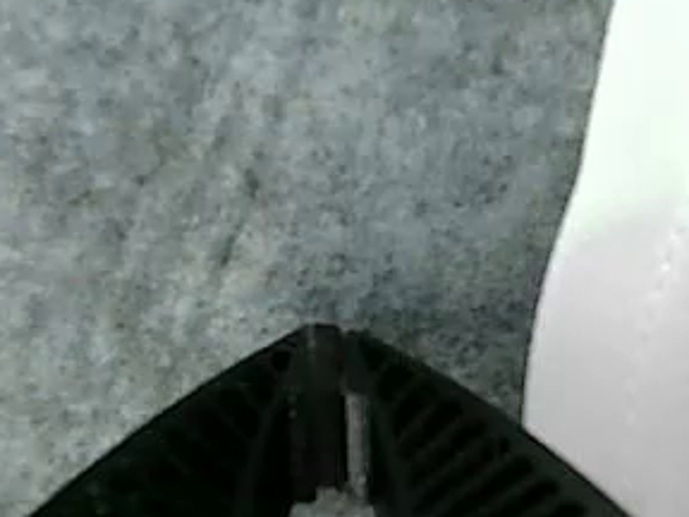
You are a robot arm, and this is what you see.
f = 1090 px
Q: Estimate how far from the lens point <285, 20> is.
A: 12 cm
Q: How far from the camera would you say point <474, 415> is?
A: 11 cm
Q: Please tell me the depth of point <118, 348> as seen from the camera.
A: 13 cm
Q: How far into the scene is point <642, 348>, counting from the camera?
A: 12 cm
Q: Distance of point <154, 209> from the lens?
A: 12 cm
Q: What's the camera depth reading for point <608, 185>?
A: 12 cm
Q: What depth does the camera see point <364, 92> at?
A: 12 cm
